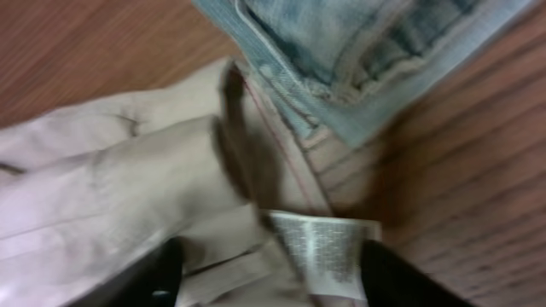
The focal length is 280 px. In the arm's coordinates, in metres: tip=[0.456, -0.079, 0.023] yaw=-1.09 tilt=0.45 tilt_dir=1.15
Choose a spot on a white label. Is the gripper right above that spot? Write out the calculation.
White label: at (328, 247)
Going straight down, the gripper lands at: (283, 234)
Error right in the image ≈ 0.019 m
Error up in the image ≈ -0.003 m
Image right, in the arm's axes = (cos(yaw), sin(yaw)) = (cos(-1.09), sin(-1.09)) = (0.462, -0.887)
Image up, in the arm's axes = (-sin(yaw), cos(yaw)) = (0.887, 0.462)
Move = error right × image right + error up × image up = 0.019 × (0.462, -0.887) + (-0.003) × (0.887, 0.462) = (0.006, -0.018) m
Target = tip + move = (0.456, -0.079) + (0.006, -0.018) = (0.462, -0.097) m
Length of the move = √(0.006² + (-0.018)²) = 0.019 m
Lined up (within 0.02 m)? 0.019 < 0.02, so yes
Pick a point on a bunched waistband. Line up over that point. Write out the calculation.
Bunched waistband: at (128, 178)
Going straight down, the gripper lands at: (283, 234)
Error right in the image ≈ -0.054 m
Error up in the image ≈ 0.024 m
Image right, in the arm's axes = (cos(yaw), sin(yaw)) = (cos(-1.09), sin(-1.09)) = (0.462, -0.887)
Image up, in the arm's axes = (-sin(yaw), cos(yaw)) = (0.887, 0.462)
Move = error right × image right + error up × image up = -0.054 × (0.462, -0.887) + 0.024 × (0.887, 0.462) = (-0.004, 0.059) m
Target = tip + move = (0.456, -0.079) + (-0.004, 0.059) = (0.452, -0.020) m
Length of the move = √((-0.004)² + 0.059²) = 0.059 m
Lined up before the move (within 0.02 m)? 0.059 ≥ 0.02, so no
